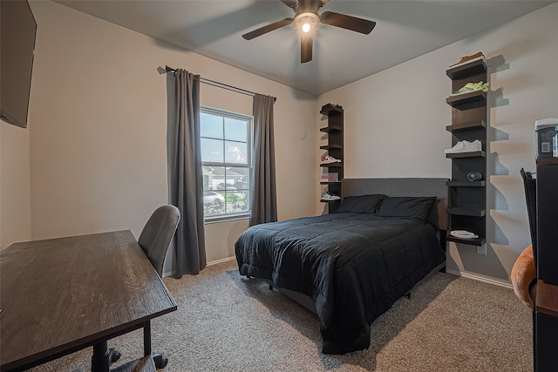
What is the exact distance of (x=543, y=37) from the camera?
7.16 ft

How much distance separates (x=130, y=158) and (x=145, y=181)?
287mm

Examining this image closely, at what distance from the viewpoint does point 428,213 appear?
2686 millimetres

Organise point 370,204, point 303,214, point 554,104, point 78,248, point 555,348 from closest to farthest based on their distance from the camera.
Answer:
point 555,348 → point 78,248 → point 554,104 → point 370,204 → point 303,214

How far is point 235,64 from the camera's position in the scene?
3199 mm

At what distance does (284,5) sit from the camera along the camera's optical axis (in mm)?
2139

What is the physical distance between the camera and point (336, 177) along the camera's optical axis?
12.5ft

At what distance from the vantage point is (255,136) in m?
3.42

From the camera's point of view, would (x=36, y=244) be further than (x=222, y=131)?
No

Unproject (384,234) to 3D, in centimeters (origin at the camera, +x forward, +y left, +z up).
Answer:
(199, -93, -43)

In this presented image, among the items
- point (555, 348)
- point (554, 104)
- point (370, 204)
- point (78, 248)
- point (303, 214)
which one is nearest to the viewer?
point (555, 348)

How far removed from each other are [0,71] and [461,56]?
3.86m

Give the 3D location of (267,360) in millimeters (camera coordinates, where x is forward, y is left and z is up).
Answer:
(1424, 74, -1094)

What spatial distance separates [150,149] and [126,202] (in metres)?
0.65

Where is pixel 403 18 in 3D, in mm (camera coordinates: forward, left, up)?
(2307, -1263, 1701)

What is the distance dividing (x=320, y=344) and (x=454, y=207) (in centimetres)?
220

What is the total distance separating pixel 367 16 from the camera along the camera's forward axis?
2277 millimetres

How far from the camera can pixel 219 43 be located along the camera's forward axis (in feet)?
8.92

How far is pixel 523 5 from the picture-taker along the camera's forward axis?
2.14 meters

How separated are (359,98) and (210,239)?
3.17 meters

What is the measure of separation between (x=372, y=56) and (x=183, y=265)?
3.58 m

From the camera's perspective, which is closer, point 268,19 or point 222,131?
point 268,19

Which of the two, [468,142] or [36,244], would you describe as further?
[468,142]
